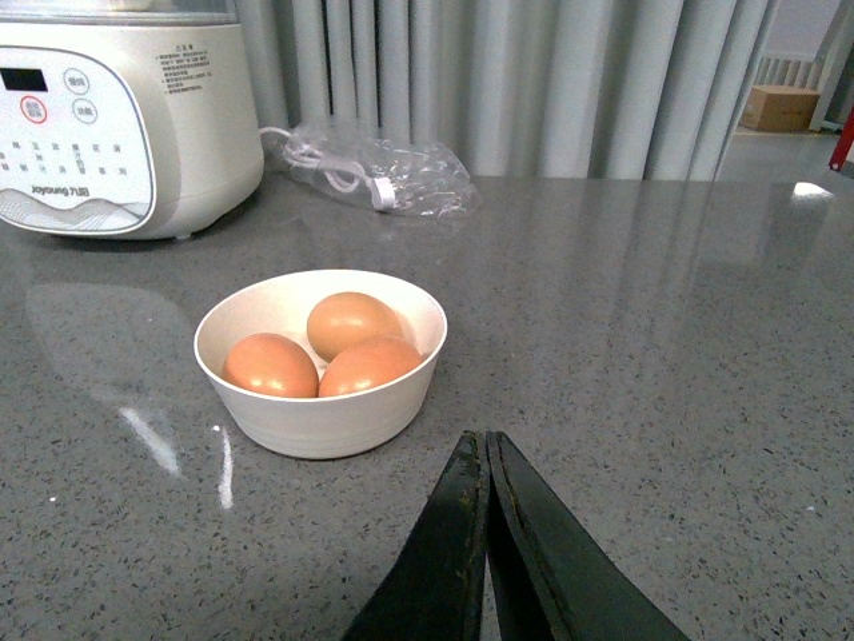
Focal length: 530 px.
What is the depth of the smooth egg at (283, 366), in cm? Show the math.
Actual size: about 4.3 cm
Edge pixels: (227, 354), (316, 374)
Apparent size = sqrt((316 - 227)^2 + (374 - 354)^2) = 91 px
Depth = focal length * actual size / apparent size = 530 * 4.3 / 91 = 25.0 cm
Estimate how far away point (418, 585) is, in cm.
6.3
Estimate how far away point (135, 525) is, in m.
0.212
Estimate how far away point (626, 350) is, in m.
0.330
